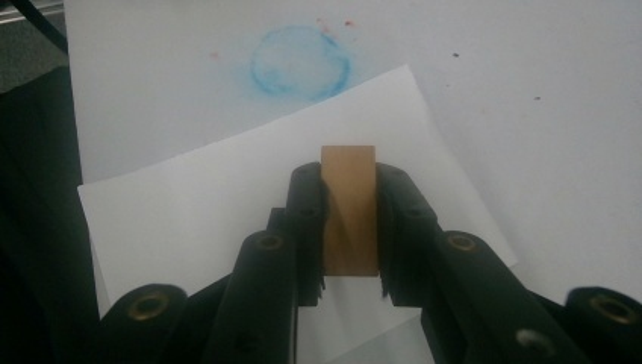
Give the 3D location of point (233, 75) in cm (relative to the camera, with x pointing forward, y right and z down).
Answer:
(15.8, -4.2, -5.1)

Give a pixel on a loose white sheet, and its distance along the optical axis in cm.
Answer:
[220, 213], 13.5 cm

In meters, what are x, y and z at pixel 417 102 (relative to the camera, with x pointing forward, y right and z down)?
(0.155, 0.046, -0.037)

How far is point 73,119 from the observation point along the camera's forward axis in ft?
0.501

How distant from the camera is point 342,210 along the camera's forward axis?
0.317ft

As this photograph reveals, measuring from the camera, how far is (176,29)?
0.165 metres

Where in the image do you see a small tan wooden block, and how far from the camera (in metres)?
(350, 217), 0.096 metres

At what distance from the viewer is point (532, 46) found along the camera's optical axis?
0.567ft

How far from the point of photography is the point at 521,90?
0.163m

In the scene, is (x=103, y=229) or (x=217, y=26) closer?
(x=103, y=229)

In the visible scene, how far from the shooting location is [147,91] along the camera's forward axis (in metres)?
0.152

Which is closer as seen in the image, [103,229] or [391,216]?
[391,216]

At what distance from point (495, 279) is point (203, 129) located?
0.128 metres

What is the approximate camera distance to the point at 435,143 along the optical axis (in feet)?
0.489

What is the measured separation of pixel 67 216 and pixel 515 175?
0.195 m

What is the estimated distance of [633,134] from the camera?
15.8 centimetres

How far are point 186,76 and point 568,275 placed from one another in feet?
0.619

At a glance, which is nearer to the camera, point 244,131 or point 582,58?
point 244,131

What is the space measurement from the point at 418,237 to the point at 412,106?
9.4 cm
